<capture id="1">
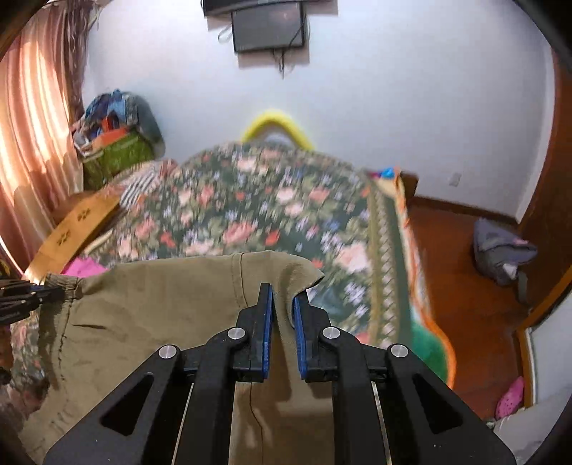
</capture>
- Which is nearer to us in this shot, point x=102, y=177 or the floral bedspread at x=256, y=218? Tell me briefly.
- That would be the floral bedspread at x=256, y=218.
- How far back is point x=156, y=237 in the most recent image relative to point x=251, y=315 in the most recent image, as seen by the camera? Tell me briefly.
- 362 mm behind.
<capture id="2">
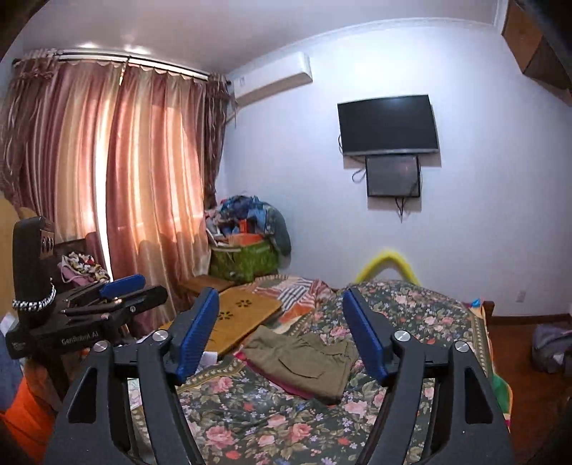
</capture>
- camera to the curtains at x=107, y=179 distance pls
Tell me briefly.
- 1248 mm, roughly.
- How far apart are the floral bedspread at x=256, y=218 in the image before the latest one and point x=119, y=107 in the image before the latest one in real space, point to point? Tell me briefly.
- I'd say 1521 mm.
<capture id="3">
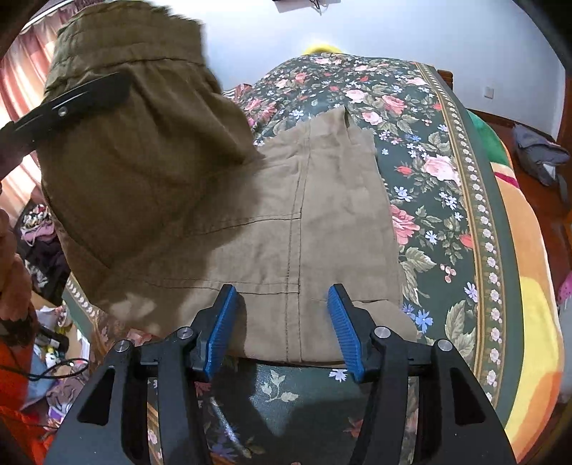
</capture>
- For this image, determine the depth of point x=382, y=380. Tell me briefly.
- I'd say 53 mm.
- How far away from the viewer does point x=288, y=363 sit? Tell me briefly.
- 102 mm from the camera.
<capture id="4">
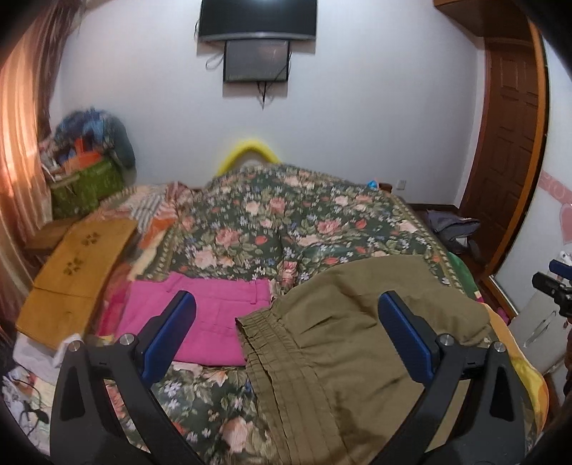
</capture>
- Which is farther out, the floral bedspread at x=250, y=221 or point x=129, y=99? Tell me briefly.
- Point x=129, y=99.
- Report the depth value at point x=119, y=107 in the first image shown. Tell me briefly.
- Around 1036 mm.
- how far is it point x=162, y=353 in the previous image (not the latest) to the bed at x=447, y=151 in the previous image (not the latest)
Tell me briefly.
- The distance is about 375 mm.
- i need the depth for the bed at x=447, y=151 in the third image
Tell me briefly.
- I'd say 234 mm.
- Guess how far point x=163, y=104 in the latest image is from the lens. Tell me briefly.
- It's about 1113 mm away.
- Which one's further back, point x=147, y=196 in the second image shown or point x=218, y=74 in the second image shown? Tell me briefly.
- Point x=218, y=74 in the second image shown is the more distant one.
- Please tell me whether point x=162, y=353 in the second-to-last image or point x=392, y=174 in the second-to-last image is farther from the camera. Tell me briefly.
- Point x=392, y=174 in the second-to-last image is the farther one.
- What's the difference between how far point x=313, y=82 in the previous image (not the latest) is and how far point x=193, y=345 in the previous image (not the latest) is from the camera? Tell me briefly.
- Around 425 mm, I think.
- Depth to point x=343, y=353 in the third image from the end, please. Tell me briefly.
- Somewhere near 493 mm.
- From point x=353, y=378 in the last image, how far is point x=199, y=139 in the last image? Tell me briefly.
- Somewhere around 1517 mm.
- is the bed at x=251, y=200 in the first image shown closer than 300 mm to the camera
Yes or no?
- no
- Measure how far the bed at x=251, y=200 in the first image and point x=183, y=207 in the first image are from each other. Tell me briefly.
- The distance is about 179 mm.
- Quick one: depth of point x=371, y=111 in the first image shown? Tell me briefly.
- Its depth is about 1081 mm.
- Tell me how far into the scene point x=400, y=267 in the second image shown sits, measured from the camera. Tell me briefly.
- Close to 1477 mm.
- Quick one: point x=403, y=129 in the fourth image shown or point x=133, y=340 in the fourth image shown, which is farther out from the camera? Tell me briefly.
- That would be point x=403, y=129 in the fourth image shown.
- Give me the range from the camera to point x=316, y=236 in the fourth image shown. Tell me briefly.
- 506 mm, roughly.
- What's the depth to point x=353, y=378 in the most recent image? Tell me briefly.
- Point x=353, y=378 in the most recent image sits about 192 mm away.
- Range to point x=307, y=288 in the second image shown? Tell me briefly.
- I'd say 1222 mm.
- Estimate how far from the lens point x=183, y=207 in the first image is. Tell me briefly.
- Somewhere near 511 mm.
